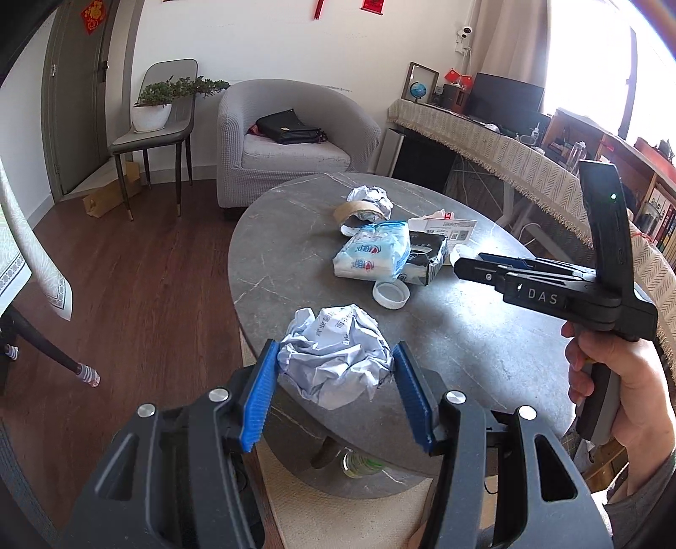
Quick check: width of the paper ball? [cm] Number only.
4.9
